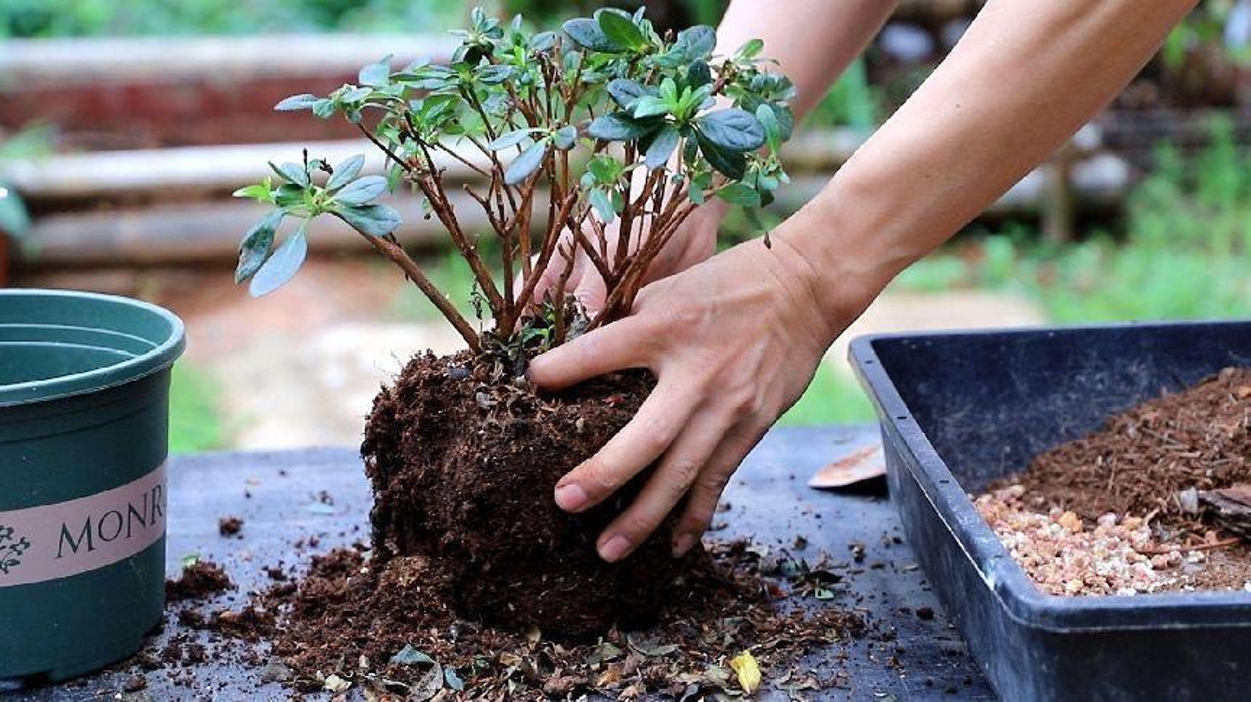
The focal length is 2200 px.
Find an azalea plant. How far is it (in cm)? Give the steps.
Position in the image: (540, 161)
Edges: (249, 230), (788, 109)
Apparent span = √((788 - 249)² + (230 - 109)²) = 552 px
True span ≈ 27.0 cm
Distance = focal length × true span / apparent span = 2200 × 27.0 / 552 = 107.6 cm
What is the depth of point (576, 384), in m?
1.098
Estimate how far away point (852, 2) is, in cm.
126.0
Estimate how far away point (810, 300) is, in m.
1.111
